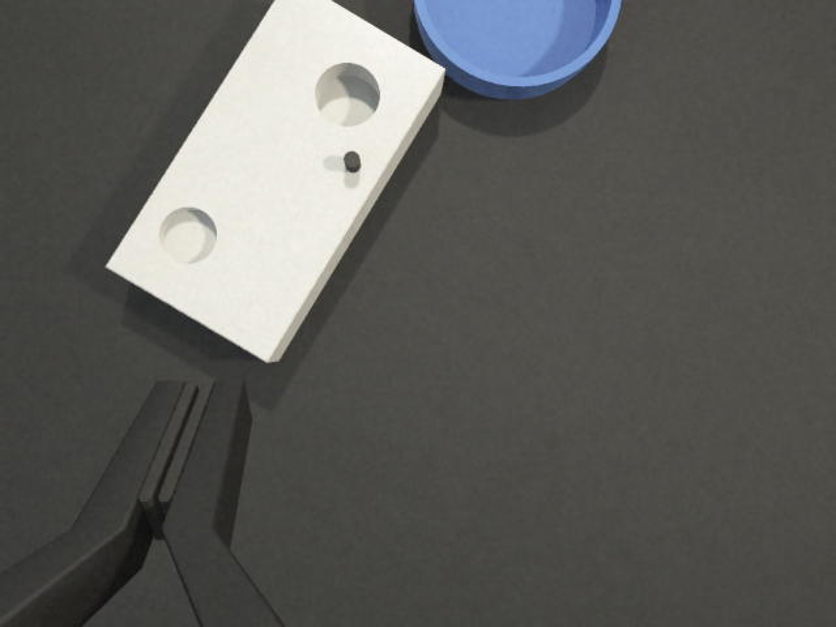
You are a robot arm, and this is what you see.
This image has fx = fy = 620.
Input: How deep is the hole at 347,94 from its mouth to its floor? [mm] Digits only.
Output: 9
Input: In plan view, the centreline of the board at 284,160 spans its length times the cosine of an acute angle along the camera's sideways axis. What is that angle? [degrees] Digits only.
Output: 59
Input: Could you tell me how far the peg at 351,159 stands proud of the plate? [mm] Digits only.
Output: 6
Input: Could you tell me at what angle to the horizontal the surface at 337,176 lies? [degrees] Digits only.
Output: 0
